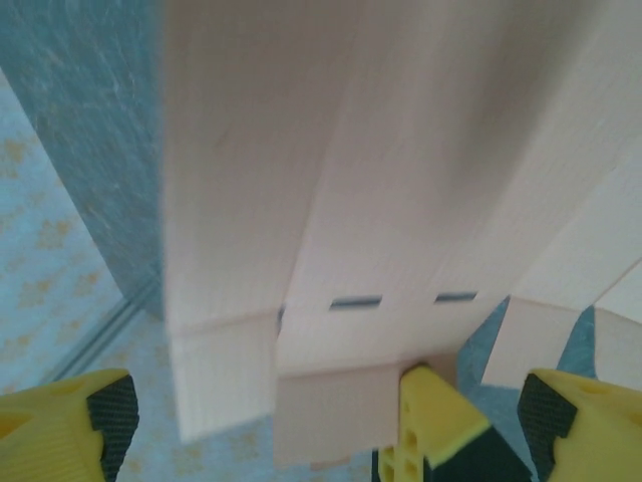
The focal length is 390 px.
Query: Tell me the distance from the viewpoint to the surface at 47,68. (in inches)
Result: 12.5 inches
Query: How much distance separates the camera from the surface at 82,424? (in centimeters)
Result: 7.4 centimeters
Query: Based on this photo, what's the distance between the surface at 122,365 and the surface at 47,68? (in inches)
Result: 22.6 inches
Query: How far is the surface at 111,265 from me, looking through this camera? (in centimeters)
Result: 61.4 centimeters
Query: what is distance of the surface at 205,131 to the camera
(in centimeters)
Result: 8.0 centimeters
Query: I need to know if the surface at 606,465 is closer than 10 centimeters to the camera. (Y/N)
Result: Y
